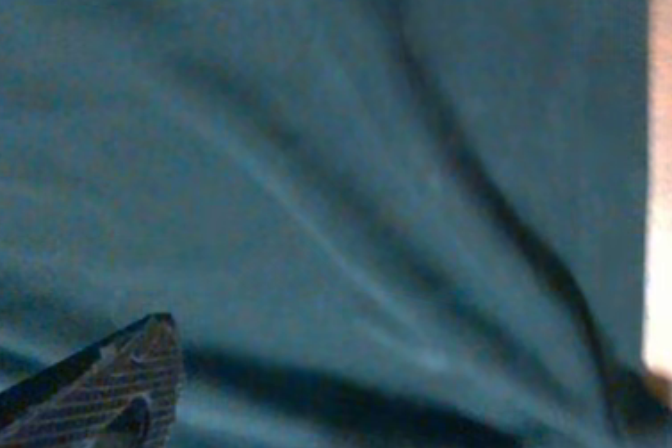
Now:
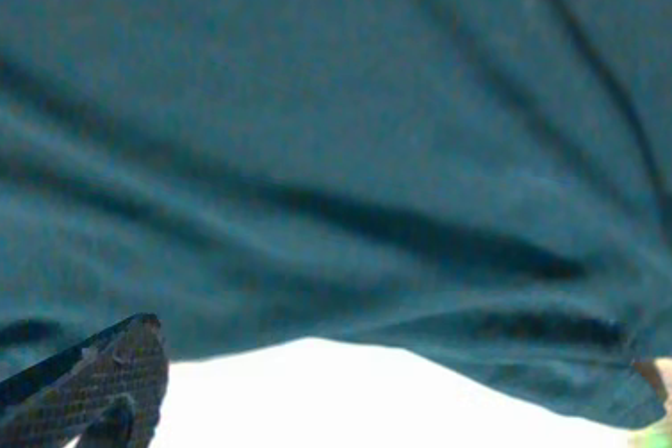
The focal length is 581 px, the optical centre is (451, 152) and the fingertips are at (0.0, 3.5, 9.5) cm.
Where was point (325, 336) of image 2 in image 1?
out of view
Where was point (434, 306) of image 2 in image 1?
out of view
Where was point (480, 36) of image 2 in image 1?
[381, 208]
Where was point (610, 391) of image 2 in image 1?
out of view
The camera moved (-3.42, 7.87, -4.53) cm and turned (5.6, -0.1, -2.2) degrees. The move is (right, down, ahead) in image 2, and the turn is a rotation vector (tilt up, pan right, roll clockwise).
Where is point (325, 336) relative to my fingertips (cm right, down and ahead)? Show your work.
Same point in image 1: out of view, so can't triangulate
Depth ≈ 27.7 cm
Right of the camera = (x - centre x) · depth / focal length = (325 - 451) · 27.7 / 581 = -6.0 cm
Down from the camera = (y - centre y) · depth / focal length = (336 - 152) · 27.7 / 581 = 8.8 cm
Offset = (right, down, depth) - fingertips = (-6.0, 8.8, 27.7) - (0.0, 3.5, 9.5) = (-6.0, 5.3, 18.2) cm
Would the fingertips close on that exact spot? no
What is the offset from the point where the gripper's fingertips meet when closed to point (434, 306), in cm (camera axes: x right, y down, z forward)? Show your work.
Same point in image 1: out of view, so can't triangulate
Depth ≈ 26.3 cm
Right of the camera = (x - centre x) · depth / focal length = (434 - 451) · 26.3 / 581 = -0.8 cm
Down from the camera = (y - centre y) · depth / focal length = (306 - 152) · 26.3 / 581 = 7.0 cm
Offset = (right, down, depth) - fingertips = (-0.8, 7.0, 26.3) - (0.0, 3.5, 9.5) = (-0.8, 3.5, 16.8) cm
Would the fingertips close on that exact spot? no
